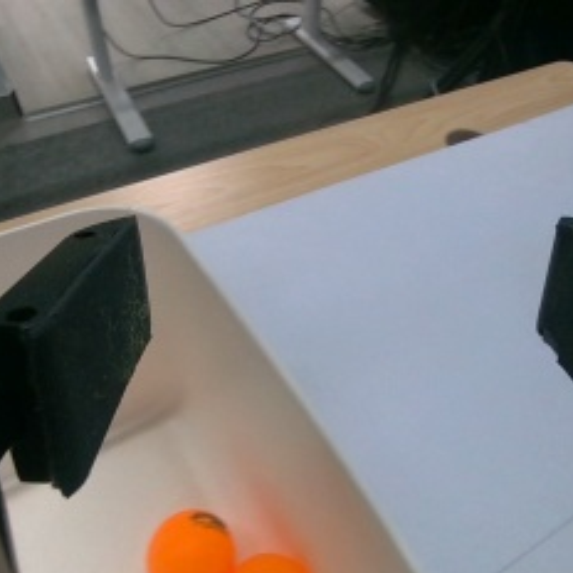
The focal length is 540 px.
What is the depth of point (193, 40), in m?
2.068
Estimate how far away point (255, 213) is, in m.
0.438
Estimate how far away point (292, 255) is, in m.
0.410
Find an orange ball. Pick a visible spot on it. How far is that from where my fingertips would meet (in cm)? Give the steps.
Where the fingertips would meet: at (334, 273), depth ≈ 10.8 cm
Orange ball: at (193, 547), depth ≈ 25.0 cm
Forward = object depth − fingertip depth = 25.0 − 10.8 = 14.2 cm
Right of the fingertips ≈ -6.0 cm
Down from the fingertips ≈ 12.2 cm
Total distance = √(forward² + right² + down²) = √(14.2² + (-6.0)² + 12.2²) = 19.7 cm
